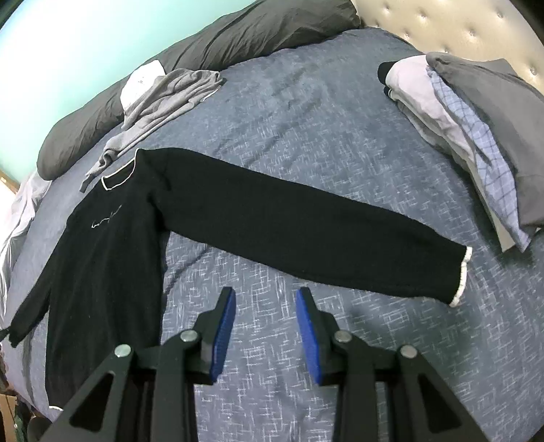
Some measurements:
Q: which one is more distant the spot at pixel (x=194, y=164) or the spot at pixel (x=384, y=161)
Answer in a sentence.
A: I'd go with the spot at pixel (x=194, y=164).
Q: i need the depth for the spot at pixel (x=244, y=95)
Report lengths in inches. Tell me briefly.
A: 20.5 inches.
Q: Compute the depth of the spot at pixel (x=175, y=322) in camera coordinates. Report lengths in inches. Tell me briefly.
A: Roughly 9.5 inches.
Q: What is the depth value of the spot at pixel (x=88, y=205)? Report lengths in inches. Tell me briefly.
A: Somewhere near 18.0 inches.
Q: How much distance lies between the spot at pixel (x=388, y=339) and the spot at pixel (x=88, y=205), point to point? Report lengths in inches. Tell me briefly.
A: Roughly 27.3 inches in a straight line.
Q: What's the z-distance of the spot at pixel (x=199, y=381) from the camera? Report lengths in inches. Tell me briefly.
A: 2.5 inches or so.
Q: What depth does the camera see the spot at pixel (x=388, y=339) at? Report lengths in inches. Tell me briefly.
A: About 6.2 inches from the camera.
